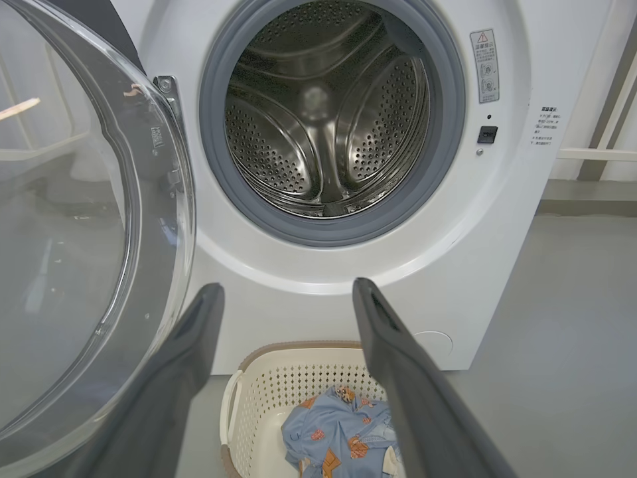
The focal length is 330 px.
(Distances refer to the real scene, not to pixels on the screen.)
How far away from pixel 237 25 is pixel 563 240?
121.5cm

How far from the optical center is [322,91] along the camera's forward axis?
608 millimetres

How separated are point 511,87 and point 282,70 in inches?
14.20

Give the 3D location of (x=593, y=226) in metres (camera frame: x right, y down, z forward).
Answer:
(0.988, -0.044, 1.212)

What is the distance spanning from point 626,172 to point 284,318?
5.271ft

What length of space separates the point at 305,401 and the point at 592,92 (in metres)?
1.411

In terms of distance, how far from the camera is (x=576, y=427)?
1.818 feet

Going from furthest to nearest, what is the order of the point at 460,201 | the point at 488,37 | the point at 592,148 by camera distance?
1. the point at 592,148
2. the point at 460,201
3. the point at 488,37

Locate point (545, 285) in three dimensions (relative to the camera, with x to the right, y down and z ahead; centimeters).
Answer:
(59.8, 12.4, 89.6)

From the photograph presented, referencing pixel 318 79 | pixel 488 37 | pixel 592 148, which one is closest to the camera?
pixel 488 37

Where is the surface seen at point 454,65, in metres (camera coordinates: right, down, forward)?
(0.153, -0.195, 0.370)

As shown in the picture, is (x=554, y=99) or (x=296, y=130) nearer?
(x=554, y=99)

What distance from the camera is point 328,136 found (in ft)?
2.102

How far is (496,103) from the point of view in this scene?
1.308 ft

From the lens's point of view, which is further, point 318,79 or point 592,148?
point 592,148

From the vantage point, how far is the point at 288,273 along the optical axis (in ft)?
1.646

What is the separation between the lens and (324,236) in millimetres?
477

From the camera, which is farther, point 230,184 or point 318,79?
point 318,79

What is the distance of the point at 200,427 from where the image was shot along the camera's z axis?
1.701 ft

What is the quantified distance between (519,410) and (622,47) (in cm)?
127.7

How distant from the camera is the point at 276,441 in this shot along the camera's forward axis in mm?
505

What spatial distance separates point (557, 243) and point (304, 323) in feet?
3.246

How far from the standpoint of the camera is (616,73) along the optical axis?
1.142 m
